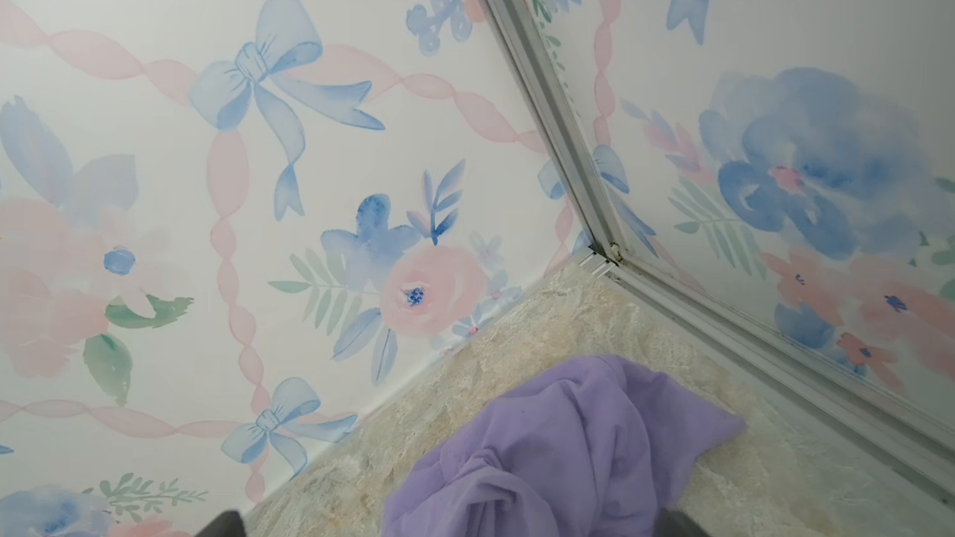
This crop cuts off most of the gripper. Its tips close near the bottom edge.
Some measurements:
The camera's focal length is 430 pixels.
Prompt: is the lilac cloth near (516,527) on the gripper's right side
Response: Yes

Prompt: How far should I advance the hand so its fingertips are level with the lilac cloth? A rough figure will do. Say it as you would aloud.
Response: Twelve centimetres

